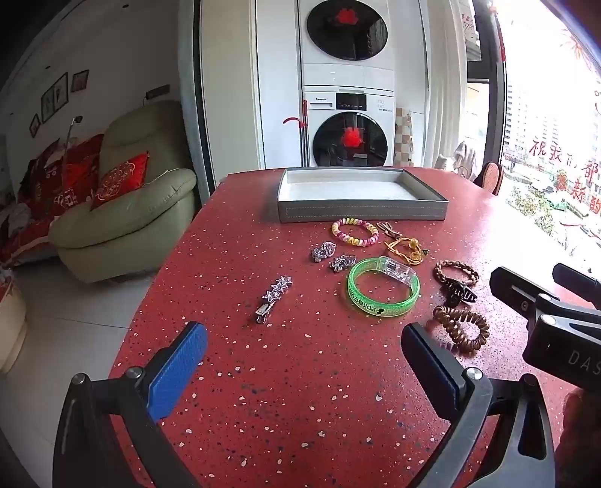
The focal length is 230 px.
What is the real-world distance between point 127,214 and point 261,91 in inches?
40.39

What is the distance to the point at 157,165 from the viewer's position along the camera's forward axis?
117.1 centimetres

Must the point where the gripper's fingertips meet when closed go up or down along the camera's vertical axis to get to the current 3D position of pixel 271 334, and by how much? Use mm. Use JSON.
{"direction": "down", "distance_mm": 33}

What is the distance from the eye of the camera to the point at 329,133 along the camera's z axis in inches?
50.45

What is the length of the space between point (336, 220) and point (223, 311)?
0.221 meters

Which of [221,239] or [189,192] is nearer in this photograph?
[221,239]

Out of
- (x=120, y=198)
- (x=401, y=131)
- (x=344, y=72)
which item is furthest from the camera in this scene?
(x=401, y=131)

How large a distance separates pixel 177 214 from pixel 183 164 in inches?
19.07

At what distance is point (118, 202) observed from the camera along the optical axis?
83.5 cm

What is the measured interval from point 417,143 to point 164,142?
1.787 meters

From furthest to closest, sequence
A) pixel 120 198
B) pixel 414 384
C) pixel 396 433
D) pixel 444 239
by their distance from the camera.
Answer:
pixel 120 198 > pixel 444 239 > pixel 414 384 > pixel 396 433

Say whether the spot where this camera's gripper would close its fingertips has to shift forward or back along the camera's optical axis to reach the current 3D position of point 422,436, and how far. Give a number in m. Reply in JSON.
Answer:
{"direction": "back", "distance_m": 0.024}

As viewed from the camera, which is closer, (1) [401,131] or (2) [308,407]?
(2) [308,407]

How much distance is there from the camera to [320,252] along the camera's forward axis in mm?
273

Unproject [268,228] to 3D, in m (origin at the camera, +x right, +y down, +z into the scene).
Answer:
(-0.053, -0.043, 0.350)

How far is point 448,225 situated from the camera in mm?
339

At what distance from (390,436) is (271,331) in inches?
5.16

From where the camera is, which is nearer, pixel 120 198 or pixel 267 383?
pixel 267 383

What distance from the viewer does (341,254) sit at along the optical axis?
0.930 ft

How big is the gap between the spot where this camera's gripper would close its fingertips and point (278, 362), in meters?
0.065

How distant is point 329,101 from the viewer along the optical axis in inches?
45.81

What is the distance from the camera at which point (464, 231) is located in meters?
0.322

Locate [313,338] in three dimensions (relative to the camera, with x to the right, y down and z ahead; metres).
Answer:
(0.009, 0.069, 0.187)

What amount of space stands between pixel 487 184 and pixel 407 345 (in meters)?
1.110

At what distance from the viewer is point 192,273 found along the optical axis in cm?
27.0

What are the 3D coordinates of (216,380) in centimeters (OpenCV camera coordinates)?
(-6.9, 9.8, 15.5)

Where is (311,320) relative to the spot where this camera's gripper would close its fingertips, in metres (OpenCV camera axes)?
(0.008, 0.023, 0.072)
